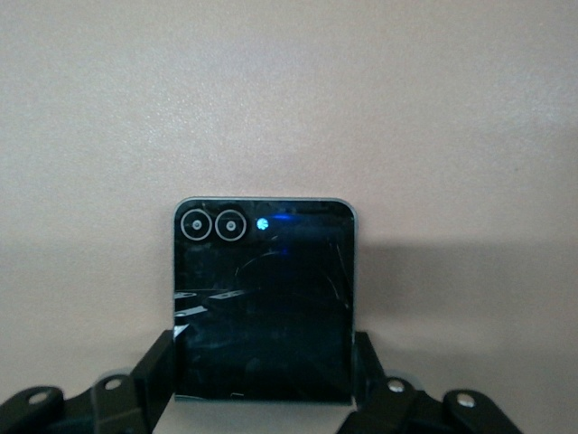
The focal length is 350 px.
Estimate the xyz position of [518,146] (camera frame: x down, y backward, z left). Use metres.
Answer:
(-0.031, -0.146, -0.096)

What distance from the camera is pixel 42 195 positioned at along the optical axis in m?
0.150

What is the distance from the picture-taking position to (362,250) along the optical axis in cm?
14.9

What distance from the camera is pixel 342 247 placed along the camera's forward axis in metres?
0.136

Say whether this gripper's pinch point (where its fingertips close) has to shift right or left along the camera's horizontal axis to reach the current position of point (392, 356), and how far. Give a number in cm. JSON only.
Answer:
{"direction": "right", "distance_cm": 5.5}

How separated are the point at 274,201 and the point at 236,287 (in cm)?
3.6

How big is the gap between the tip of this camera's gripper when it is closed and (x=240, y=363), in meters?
0.029

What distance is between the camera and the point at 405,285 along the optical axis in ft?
0.490

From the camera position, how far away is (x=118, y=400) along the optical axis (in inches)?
4.06

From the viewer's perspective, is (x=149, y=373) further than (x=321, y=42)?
No

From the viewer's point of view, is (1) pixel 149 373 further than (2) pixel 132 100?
No

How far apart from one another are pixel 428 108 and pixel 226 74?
86 millimetres

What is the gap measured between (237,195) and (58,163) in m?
0.079

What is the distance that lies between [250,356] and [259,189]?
0.222 feet

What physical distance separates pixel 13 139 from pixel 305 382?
0.525ft

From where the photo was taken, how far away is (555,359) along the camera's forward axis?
150 millimetres

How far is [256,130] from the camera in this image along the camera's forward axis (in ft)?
0.485

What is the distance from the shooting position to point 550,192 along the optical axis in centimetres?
14.7

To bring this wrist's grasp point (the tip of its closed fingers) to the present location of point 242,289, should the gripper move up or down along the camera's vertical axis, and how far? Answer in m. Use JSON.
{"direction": "up", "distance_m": 0.032}

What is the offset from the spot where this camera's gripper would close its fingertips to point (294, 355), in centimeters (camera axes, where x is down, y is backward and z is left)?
(-0.6, 2.7, -1.2)

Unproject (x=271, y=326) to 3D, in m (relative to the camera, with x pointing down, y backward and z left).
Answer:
(0.042, -0.136, 0.008)

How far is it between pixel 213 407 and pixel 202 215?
86 millimetres

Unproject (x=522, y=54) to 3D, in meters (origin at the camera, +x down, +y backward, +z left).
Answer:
(-0.068, -0.145, -0.097)

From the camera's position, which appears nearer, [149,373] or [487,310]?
[149,373]

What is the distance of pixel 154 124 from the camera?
5.84 inches
